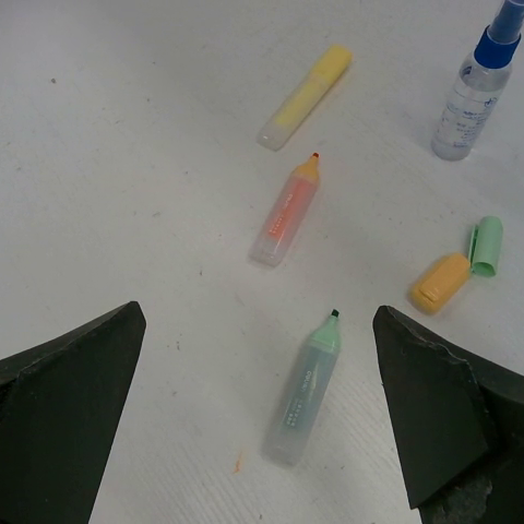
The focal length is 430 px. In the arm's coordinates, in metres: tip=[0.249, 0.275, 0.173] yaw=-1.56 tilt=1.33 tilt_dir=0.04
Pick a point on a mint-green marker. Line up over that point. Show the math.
Mint-green marker: at (288, 439)
Where the gripper would land: (284, 391)
Offset right in the picture ~ 0.004 m
Offset up in the picture ~ -0.031 m
Picture right, in the arm's axes = (cos(yaw), sin(yaw)) = (cos(-1.56), sin(-1.56)) = (0.011, -1.000)
Picture up, in the arm's axes = (-sin(yaw), cos(yaw)) = (1.000, 0.011)
Move = offset right * picture right + offset up * picture up = 0.004 * (0.011, -1.000) + (-0.031) * (1.000, 0.011) = (-0.031, -0.004) m
Target = tip + move = (0.249, 0.275) + (-0.031, -0.004) = (0.218, 0.271) m
Distance to move = sqrt((-0.031)**2 + (-0.004)**2) = 0.031 m
Lined up before the move (within 0.02 m)? 0.031 >= 0.02, so no
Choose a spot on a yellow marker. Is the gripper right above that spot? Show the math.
Yellow marker: at (334, 60)
Where the gripper would land: (284, 391)
Offset right in the picture ~ 0.046 m
Offset up in the picture ~ 0.281 m
Picture right, in the arm's axes = (cos(yaw), sin(yaw)) = (cos(-1.56), sin(-1.56)) = (0.011, -1.000)
Picture up, in the arm's axes = (-sin(yaw), cos(yaw)) = (1.000, 0.011)
Move = offset right * picture right + offset up * picture up = 0.046 * (0.011, -1.000) + 0.281 * (1.000, 0.011) = (0.282, -0.043) m
Target = tip + move = (0.249, 0.275) + (0.282, -0.043) = (0.531, 0.232) m
Distance to move = sqrt(0.282**2 + (-0.043)**2) = 0.285 m
Lined up (within 0.02 m)? 0.285 >= 0.02, so no
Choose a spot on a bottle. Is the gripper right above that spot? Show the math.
Bottle: at (485, 71)
Where the gripper would land: (284, 391)
Offset right in the picture ~ 0.134 m
Offset up in the picture ~ 0.182 m
Picture right, in the arm's axes = (cos(yaw), sin(yaw)) = (cos(-1.56), sin(-1.56)) = (0.011, -1.000)
Picture up, in the arm's axes = (-sin(yaw), cos(yaw)) = (1.000, 0.011)
Move = offset right * picture right + offset up * picture up = 0.134 * (0.011, -1.000) + 0.182 * (1.000, 0.011) = (0.183, -0.132) m
Target = tip + move = (0.249, 0.275) + (0.183, -0.132) = (0.432, 0.143) m
Distance to move = sqrt(0.183**2 + (-0.132)**2) = 0.226 m
Lined up (within 0.02 m)? 0.226 >= 0.02, so no
